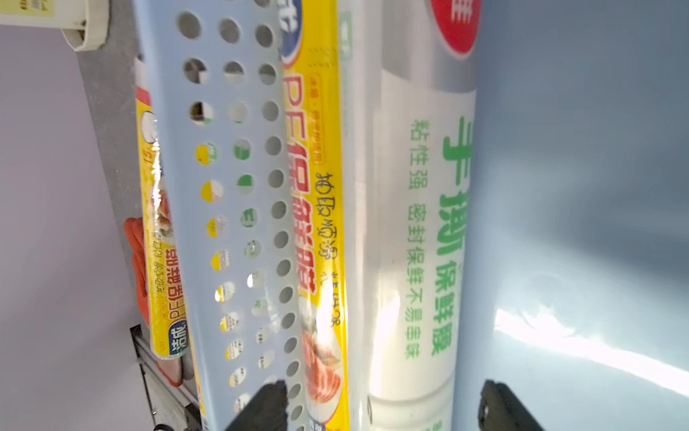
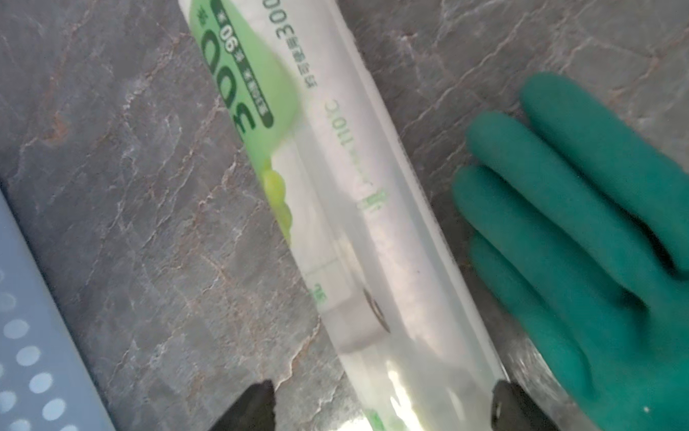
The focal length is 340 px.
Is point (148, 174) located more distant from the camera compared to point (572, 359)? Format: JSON {"result": true}
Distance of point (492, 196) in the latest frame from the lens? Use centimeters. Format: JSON {"result_cm": 10.6}
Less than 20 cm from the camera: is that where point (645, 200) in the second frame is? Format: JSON {"result": true}
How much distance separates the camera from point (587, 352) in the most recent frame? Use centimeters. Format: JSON {"result_cm": 10.0}
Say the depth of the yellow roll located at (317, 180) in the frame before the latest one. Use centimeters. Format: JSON {"result_cm": 14.4}
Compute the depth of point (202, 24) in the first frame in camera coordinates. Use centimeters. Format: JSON {"result_cm": 13.5}
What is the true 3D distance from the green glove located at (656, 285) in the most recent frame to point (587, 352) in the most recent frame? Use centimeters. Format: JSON {"result_cm": 2.7}
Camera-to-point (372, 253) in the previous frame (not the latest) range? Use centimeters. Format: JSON {"result_cm": 12.1}
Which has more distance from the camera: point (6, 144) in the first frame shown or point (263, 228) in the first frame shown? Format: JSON {"result": "point (6, 144) in the first frame shown"}
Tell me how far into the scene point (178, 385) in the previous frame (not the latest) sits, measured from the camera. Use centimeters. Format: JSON {"result_cm": 49.7}
